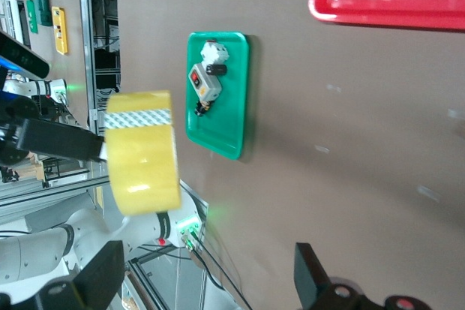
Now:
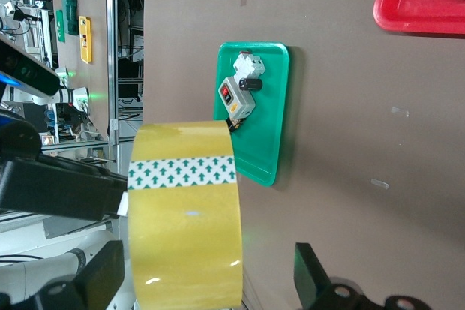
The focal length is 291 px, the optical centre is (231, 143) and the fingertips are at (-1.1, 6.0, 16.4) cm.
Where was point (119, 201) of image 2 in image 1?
[100, 148]
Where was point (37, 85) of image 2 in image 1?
[33, 71]
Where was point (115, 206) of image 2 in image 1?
[98, 152]
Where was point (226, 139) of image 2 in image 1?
[166, 98]
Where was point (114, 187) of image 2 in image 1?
[96, 139]
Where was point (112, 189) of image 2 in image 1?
[95, 140]
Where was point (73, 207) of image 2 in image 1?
[69, 150]
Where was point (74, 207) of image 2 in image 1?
[70, 150]
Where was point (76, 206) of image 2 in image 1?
[71, 149]
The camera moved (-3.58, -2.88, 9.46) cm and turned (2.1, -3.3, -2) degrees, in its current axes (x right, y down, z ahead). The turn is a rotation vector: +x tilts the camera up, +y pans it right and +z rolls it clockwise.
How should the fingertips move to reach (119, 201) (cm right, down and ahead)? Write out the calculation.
Match in image 1: (100, 148)
Lens distortion: small
Corrected for the turn = (100, 148) rotated by (-2.1, 3.3, 2) degrees = (119, 154)
Parallax in y = 154 - 201 = -47 px
Pixels from centre = 154 - 143 = 11 px
Depth = (focal length × move down - pixels from centre × move ahead) / parallax = (291 × (-2.88) - 11 × 9.46) / (-47) = (-838.08 - 104.06) / (-47) = -942.14 / (-47) = 20.0 cm
Right of the camera = (x - centre x) × depth / focal length = (119 - 231) × 20.0 / 291 = -7.7 cm
Down from the camera = (y - centre y) × depth / focal length = (201 - 143) × 20.0 / 291 = 4.0 cm
Offset = (right, down, depth) - fingertips = (-7.7, 4.0, 20.0) - (-1.1, 6.0, 16.4) = (-6.6, -2.0, 3.6) cm
If I closed now, would that point be between the fingertips? no
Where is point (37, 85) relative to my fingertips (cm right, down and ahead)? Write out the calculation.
Match in image 1: (33, 71)
Lens distortion: small, but the shift is too small to rely on once the turn is undone
Depth ≈ 26.3 cm
Right of the camera ≈ -17.7 cm
Down from the camera ≈ -5.2 cm
Offset = (right, down, depth) - fingertips = (-17.7, -5.2, 26.3) - (-1.1, 6.0, 16.4) = (-16.6, -11.2, 9.9) cm
If I closed now, would that point be between the fingertips? no
